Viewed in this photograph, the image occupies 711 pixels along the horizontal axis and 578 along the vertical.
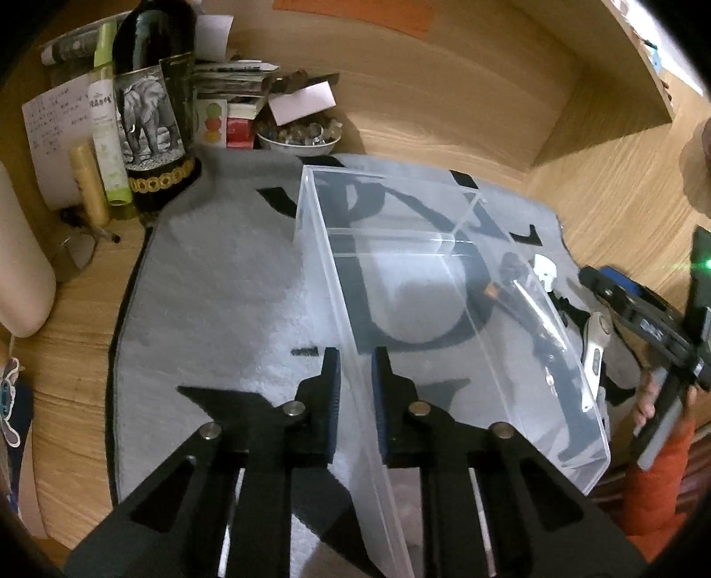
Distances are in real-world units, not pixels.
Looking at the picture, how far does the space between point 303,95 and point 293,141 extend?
5.7cm

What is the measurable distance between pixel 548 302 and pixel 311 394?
0.174 metres

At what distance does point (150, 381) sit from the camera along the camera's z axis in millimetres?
131

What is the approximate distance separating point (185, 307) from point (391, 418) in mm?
165

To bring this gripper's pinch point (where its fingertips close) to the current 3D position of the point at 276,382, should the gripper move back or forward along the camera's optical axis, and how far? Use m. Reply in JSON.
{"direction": "forward", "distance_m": 0.026}

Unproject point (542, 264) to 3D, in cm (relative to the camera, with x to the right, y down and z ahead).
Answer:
(22.4, -2.7, 26.9)

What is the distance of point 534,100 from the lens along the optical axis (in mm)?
322

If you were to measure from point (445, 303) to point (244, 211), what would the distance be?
0.663 feet

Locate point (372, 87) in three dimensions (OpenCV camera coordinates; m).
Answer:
(0.025, -0.280, 0.307)

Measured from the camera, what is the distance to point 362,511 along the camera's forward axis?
0.364ft

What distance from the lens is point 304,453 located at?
0.200 ft

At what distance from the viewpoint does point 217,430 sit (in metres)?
0.062

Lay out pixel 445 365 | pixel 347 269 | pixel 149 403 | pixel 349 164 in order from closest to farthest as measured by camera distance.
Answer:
pixel 149 403 → pixel 445 365 → pixel 347 269 → pixel 349 164

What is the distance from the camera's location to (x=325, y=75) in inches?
9.82

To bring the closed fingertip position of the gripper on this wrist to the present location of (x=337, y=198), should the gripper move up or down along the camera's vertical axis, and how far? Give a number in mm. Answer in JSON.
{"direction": "up", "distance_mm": 102}

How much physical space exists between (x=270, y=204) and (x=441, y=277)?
17.8 centimetres

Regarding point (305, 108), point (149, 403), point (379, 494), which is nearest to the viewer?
point (379, 494)

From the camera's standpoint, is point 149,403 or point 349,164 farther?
point 349,164

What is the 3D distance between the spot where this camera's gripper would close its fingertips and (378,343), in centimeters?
6.5

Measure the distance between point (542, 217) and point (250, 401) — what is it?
510 mm

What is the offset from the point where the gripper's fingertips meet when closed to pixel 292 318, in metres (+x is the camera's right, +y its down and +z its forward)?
(-0.043, -0.013, 0.057)

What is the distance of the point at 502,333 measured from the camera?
0.220 m

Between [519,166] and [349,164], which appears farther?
[519,166]

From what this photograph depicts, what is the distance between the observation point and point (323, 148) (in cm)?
28.4

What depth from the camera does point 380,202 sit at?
210mm

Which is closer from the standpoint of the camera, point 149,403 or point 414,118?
point 149,403

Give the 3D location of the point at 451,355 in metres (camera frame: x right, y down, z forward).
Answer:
(0.076, 0.054, 0.202)
